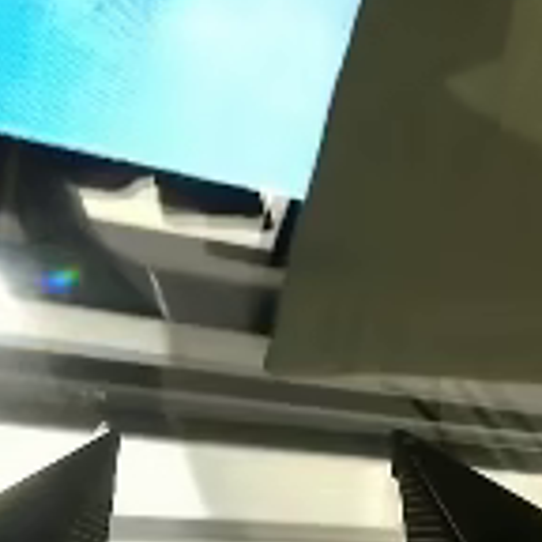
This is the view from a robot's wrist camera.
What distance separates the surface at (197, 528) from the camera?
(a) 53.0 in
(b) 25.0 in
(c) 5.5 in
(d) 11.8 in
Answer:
d
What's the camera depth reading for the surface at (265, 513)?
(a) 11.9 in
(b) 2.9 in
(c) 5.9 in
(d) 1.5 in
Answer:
a
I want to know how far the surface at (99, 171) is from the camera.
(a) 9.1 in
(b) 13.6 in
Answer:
a
